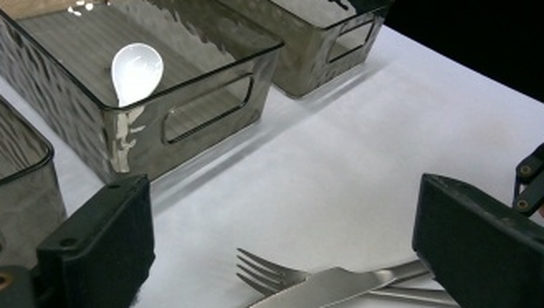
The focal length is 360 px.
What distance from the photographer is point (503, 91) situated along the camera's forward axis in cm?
48.6

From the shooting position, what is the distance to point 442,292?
0.240m

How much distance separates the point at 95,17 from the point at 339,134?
28.9 cm

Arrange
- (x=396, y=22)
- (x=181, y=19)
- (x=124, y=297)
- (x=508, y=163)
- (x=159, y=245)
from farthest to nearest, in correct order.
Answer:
(x=396, y=22), (x=508, y=163), (x=181, y=19), (x=159, y=245), (x=124, y=297)

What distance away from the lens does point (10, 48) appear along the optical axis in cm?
24.2

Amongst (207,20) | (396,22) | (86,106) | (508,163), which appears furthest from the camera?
(396,22)

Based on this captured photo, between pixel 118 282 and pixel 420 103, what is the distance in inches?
15.94

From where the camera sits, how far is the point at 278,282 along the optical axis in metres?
0.218

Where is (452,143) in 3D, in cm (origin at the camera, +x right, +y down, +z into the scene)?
(18.3, -1.1, 37.4)

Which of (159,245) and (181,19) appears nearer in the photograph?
(159,245)

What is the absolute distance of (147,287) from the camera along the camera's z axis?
19.9 cm

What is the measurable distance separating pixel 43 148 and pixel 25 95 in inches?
5.56

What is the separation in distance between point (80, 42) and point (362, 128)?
0.289 meters

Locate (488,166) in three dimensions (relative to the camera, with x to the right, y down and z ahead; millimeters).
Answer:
(213, 13, 360)

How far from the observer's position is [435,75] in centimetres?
47.2

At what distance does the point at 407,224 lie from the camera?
0.281 m

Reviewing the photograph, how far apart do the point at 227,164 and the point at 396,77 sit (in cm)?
26.8

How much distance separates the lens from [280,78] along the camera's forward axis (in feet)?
1.190

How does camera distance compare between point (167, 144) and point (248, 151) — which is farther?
point (248, 151)

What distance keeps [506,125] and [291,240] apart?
32.9 cm

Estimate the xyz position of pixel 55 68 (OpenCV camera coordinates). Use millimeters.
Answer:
(-126, -49, 204)

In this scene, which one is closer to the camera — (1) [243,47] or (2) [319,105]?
(1) [243,47]

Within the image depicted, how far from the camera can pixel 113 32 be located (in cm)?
37.1
